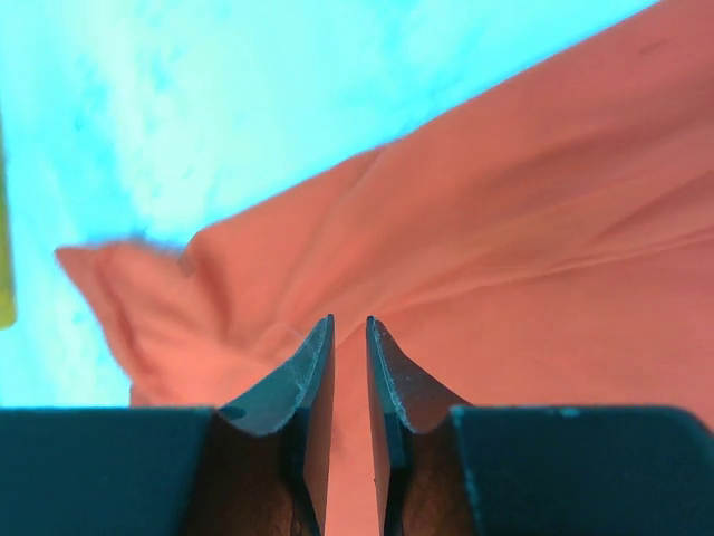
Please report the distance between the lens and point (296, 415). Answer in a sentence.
It's about 7.2 centimetres away.
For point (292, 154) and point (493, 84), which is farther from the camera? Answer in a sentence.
Point (292, 154) is the farther one.
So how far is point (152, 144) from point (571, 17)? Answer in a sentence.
It's about 27.2 centimetres.
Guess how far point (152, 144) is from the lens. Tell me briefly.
Depth: 31.2 centimetres.
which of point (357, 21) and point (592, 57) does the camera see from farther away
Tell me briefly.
Point (357, 21).
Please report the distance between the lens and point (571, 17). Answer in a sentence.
It's 17.1 centimetres away.
